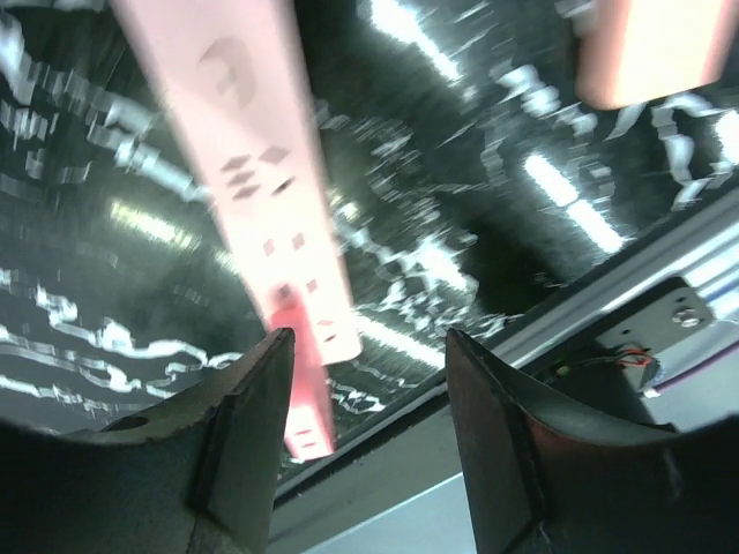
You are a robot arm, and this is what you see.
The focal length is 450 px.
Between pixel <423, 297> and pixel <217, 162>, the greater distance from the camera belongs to pixel <423, 297>.
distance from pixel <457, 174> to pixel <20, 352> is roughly 26.2 centimeters
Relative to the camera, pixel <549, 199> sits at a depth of 23.4 centimeters.
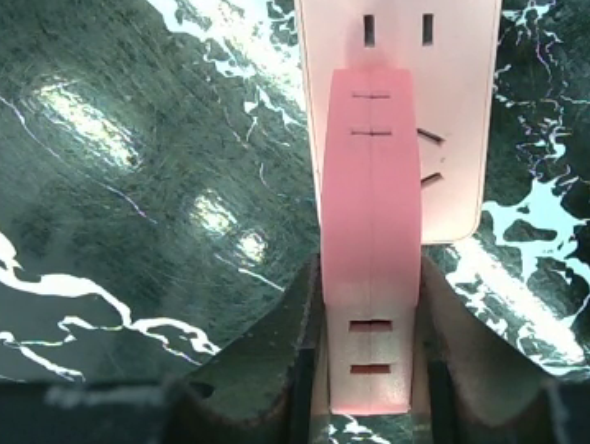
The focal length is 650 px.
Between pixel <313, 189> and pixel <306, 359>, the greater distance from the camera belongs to pixel <313, 189>.
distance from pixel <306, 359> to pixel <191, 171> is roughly 12.3 centimeters
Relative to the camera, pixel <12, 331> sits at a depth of 26.5 centimeters.
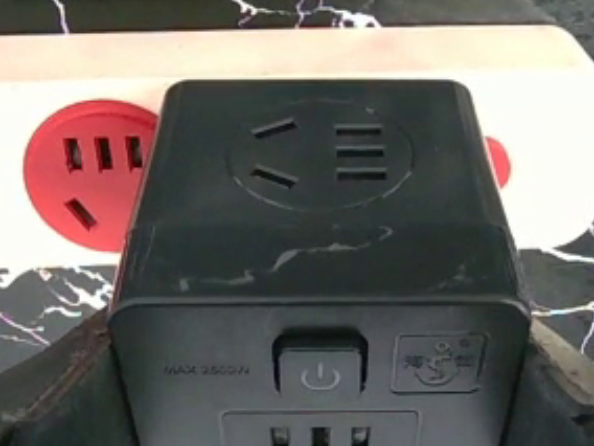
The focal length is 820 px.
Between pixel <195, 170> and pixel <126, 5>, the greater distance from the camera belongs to pixel <126, 5>.
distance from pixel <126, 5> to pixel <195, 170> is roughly 7.2 centimeters
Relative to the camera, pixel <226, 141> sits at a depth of 13.9 centimeters.
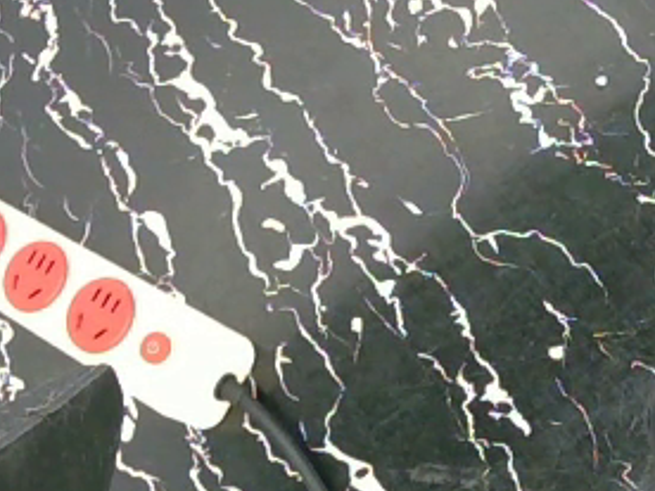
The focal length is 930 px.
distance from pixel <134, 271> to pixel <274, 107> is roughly 10.7 centimeters
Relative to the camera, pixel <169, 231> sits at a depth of 46.9 centimeters.
